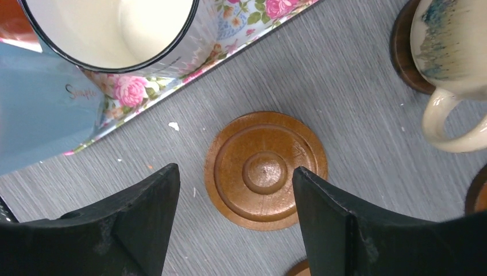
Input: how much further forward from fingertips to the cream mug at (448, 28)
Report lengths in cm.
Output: 5.8
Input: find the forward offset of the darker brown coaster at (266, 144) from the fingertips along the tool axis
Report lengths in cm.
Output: 5.6
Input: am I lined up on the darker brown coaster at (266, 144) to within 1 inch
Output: No
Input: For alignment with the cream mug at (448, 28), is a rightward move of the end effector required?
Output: Yes
